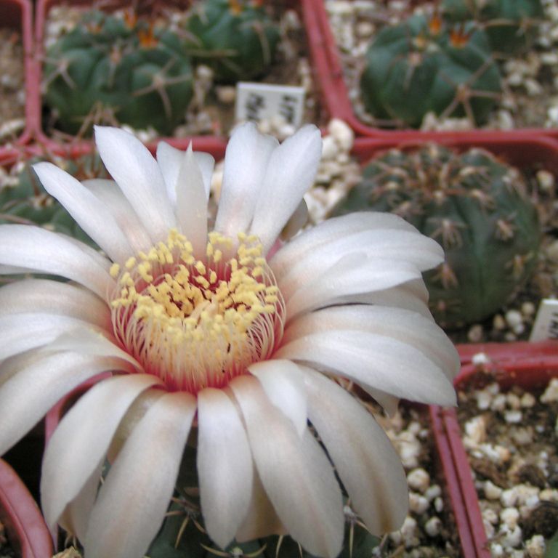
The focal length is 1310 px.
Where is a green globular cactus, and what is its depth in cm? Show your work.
Pixel: (458, 223)
Edge pixels: (390, 152), (518, 287)
Size in pixels = √((518 − 390)² + (287 − 152)²) = 186 px
True size ≈ 3.9 cm
Distance = focal length × true size ÷ size in pixels = 1310 × 3.9 ÷ 186 = 27.5 cm
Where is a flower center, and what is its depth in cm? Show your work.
Pixel: (197, 310)
Edge pixels: (112, 312), (283, 309)
Size in pixels = √((283 − 112)² + (312 − 309)²) = 171 px
True size ≈ 2.6 cm
Distance = focal length × true size ÷ size in pixels = 1310 × 2.6 ÷ 171 = 19.9 cm
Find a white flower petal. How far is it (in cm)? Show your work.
Pixel: (373, 364)
Edge pixels: (282, 346), (454, 389)
Size in pixels = √((454 − 282)² + (389 − 346)²) = 177 px
True size ≈ 2.5 cm
Distance = focal length × true size ÷ size in pixels = 1310 × 2.5 ÷ 177 = 18.5 cm
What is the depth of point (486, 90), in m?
0.320
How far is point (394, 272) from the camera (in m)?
0.191
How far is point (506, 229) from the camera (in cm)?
26.6
